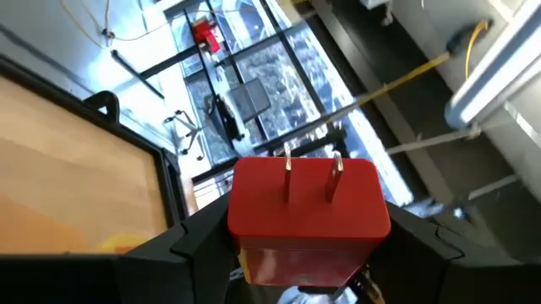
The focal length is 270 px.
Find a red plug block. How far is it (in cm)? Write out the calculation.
Position in the image: (306, 215)
Endpoints: (227, 217), (389, 221)
Apparent span = √((389 − 227)² + (221 − 217)²) = 162 px
Physical span ≈ 4.6 cm
Depth = focal length × physical span ÷ apparent span = 270 × 4.6 ÷ 162 = 7.7 cm
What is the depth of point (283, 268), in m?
0.097
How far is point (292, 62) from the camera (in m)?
3.902
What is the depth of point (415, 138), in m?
3.113
